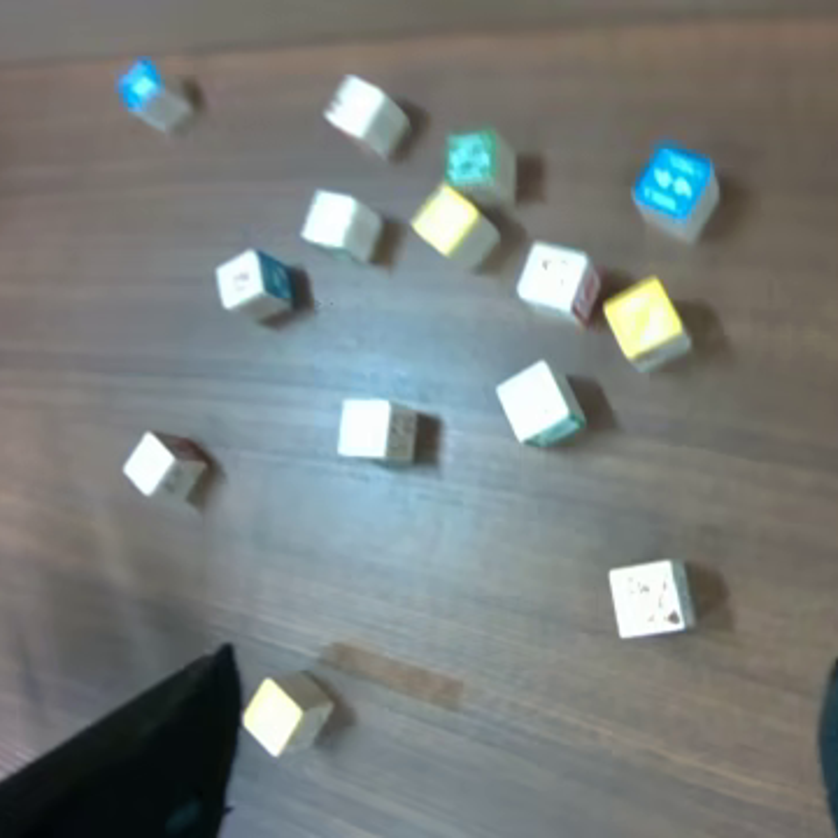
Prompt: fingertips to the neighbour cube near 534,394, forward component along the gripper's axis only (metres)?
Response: 0.274

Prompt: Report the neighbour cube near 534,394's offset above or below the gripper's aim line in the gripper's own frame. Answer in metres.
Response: down by 0.074

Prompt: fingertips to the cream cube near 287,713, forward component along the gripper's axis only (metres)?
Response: 0.219

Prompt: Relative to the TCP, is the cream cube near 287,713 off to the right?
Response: No

